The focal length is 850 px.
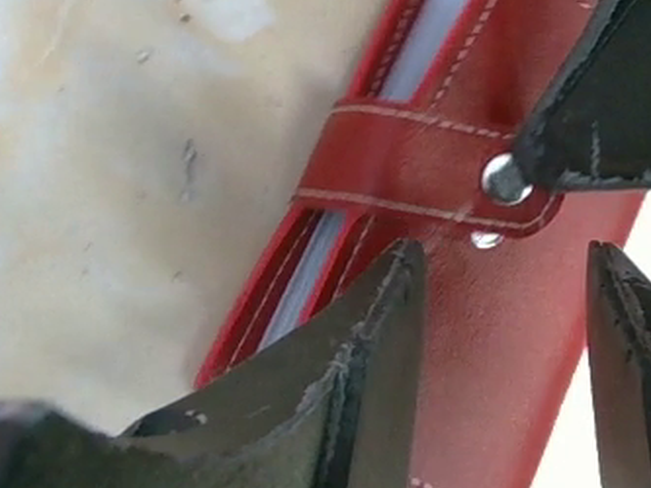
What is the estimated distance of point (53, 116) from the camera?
0.151 metres

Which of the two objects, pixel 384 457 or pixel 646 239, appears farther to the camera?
pixel 646 239

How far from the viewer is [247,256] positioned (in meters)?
0.169

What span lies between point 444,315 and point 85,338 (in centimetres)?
6.2

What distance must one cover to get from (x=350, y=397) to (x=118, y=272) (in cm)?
8.3

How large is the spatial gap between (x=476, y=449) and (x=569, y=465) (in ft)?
0.200

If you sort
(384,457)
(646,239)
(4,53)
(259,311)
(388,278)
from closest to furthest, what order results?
(384,457) < (388,278) < (4,53) < (259,311) < (646,239)

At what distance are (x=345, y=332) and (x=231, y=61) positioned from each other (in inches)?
3.02

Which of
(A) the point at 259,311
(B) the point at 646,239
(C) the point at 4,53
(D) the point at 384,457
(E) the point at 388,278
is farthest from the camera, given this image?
(B) the point at 646,239

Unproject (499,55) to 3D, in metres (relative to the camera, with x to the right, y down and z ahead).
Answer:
(0.033, -0.036, 0.156)

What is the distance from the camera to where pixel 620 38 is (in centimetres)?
13.1

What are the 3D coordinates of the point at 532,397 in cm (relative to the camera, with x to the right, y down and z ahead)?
(4.2, 3.1, 17.2)

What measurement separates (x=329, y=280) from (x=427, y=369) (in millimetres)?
25

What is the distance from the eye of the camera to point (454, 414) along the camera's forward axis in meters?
0.164

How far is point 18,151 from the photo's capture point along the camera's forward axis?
149 millimetres

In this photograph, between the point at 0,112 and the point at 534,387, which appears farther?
the point at 534,387

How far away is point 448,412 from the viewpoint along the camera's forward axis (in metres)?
0.163

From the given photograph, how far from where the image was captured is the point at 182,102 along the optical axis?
16.0 centimetres

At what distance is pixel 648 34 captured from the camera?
0.127m

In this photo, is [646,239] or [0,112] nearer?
[0,112]

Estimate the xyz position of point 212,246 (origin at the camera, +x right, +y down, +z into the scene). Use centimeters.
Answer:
(-2.0, 0.0, 16.5)

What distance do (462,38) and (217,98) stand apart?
47mm

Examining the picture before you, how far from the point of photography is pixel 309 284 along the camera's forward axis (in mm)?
163
